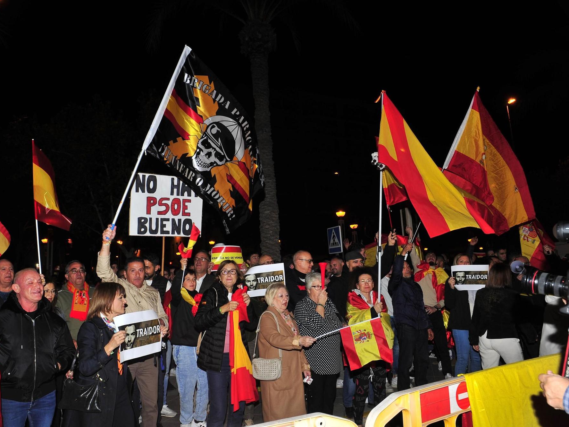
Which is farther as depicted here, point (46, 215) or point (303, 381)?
point (46, 215)

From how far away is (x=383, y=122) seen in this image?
7105 mm

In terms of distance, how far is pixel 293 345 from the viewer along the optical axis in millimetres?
5665

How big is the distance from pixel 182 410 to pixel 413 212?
908 cm

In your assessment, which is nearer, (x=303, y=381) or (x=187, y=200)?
(x=303, y=381)

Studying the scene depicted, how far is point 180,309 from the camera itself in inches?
288

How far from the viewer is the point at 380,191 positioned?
6.90 m

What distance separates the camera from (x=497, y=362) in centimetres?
723

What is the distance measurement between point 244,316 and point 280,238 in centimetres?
4034

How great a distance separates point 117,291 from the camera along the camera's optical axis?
4.97m

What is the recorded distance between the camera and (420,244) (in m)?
13.3

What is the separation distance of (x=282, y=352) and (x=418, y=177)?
2.97 metres

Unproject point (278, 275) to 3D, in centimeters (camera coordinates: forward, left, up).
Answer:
(709, 9, -88)

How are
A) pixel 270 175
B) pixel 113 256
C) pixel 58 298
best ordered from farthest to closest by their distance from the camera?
pixel 113 256
pixel 270 175
pixel 58 298

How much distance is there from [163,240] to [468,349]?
5625 millimetres

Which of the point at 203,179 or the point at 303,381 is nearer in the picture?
the point at 303,381

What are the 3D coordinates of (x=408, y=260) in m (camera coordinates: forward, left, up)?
(9.08, -2.24, -0.85)

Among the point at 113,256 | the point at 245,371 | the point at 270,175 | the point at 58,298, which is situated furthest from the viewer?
the point at 113,256

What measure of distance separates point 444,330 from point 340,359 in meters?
4.05

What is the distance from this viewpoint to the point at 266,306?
759cm

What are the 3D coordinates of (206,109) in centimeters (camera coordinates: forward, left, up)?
(748, 116, 156)

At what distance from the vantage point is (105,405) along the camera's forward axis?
4634mm

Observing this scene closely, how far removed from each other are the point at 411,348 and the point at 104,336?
4.73 m
